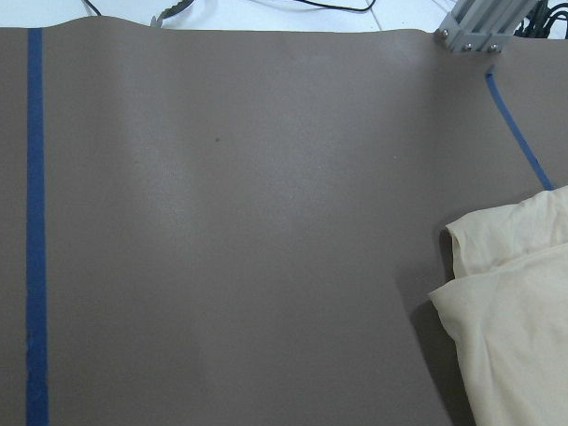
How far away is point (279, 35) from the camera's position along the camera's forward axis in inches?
15.30

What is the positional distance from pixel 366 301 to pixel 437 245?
0.077 meters

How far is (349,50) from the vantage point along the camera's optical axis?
40.1 cm

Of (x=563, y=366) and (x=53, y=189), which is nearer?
(x=53, y=189)

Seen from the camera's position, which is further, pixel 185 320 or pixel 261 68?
pixel 261 68

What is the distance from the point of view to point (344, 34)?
16.18 inches

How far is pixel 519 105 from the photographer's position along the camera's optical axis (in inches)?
16.66

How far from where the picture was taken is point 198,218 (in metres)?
0.285

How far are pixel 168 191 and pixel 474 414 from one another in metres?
0.237

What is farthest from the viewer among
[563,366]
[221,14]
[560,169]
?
[221,14]

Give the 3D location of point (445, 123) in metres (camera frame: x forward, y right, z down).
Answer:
(0.385, 0.142, -0.079)

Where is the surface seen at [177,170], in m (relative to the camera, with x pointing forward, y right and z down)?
(0.298, -0.073, -0.029)

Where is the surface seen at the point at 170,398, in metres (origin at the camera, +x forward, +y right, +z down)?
(0.231, -0.061, 0.099)

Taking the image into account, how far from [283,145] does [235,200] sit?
63 millimetres

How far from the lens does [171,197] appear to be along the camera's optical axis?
28.8cm

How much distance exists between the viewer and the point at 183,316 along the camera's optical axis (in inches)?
9.95

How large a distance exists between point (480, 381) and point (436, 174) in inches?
6.32

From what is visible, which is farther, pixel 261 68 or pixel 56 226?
pixel 261 68

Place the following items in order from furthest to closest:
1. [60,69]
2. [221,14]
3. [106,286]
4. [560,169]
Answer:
[221,14], [560,169], [60,69], [106,286]

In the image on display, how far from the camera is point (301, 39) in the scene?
39.3 cm

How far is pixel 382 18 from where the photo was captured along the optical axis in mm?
622

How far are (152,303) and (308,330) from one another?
0.311 ft

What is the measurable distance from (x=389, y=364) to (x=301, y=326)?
0.059m
